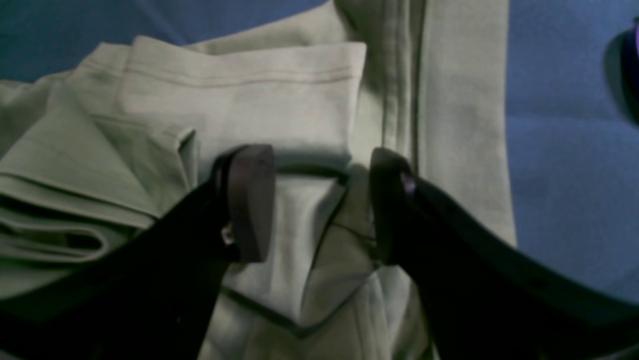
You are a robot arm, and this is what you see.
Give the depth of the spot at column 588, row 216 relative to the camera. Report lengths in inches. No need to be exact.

5 inches

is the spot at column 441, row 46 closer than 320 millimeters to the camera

yes

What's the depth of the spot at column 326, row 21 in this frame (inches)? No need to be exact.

6 inches

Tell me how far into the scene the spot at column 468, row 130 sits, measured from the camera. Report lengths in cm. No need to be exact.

13 centimeters

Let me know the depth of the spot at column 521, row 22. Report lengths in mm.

130 millimeters

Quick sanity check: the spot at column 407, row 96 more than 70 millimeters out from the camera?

yes

